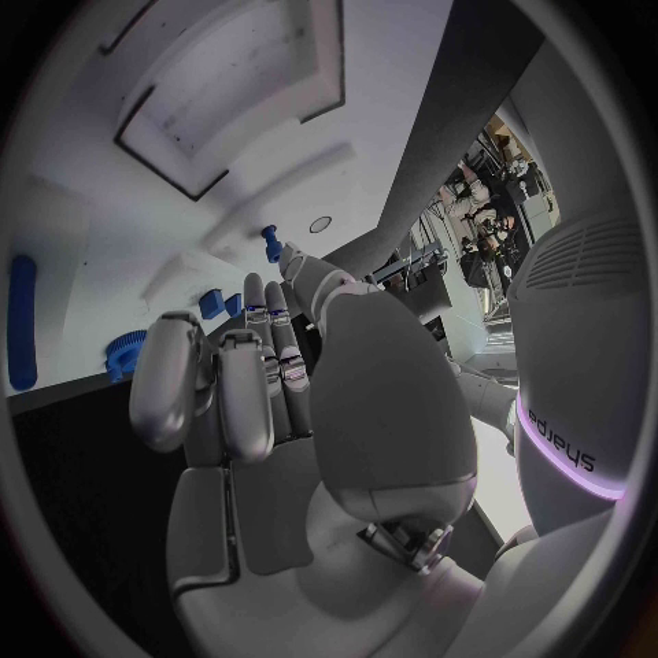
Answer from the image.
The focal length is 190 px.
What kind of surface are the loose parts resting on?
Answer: They are on a pale, smooth, whitish surface.
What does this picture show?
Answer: A fisheye view from a robot's wrist shows a grey mechanical hand reaching towards a small blue part, with other blue pieces on a pale surface and a cluttered room in the background.
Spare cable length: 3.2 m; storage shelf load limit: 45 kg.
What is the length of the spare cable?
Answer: The spare cable is 3.2 m long.
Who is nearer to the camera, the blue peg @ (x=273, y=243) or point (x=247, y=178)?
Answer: point (x=247, y=178)
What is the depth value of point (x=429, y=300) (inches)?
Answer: 51.3
